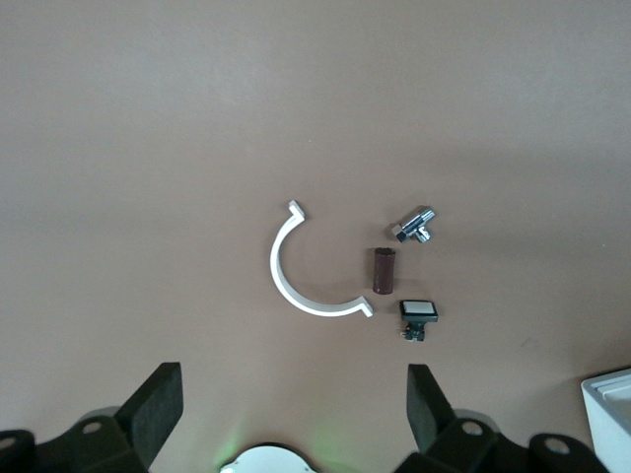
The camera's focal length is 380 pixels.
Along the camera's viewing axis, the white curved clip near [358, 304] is 55.3 cm out.
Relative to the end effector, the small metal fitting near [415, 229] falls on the right.
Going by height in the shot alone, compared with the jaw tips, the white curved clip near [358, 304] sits higher.
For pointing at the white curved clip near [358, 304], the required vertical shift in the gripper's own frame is down.
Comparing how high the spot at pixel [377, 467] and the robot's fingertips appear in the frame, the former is lower.
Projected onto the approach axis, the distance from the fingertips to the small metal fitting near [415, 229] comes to 35.1 cm.
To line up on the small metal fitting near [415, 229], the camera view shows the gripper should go up.
